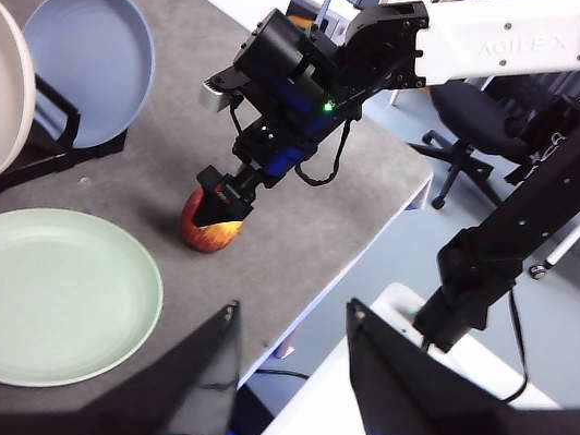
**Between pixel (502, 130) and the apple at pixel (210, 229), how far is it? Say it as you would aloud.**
Two hundred one centimetres.

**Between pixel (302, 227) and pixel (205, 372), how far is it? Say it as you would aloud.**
Sixty-one centimetres.

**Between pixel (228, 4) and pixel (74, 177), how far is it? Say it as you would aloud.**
One hundred three centimetres.

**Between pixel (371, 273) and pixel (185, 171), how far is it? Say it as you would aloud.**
One hundred thirty-one centimetres.

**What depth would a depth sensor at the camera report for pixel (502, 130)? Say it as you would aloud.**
Two hundred twenty-three centimetres.

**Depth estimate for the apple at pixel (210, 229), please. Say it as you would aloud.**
Fifty-seven centimetres.

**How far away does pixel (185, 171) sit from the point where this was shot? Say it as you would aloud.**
Sixty-nine centimetres.

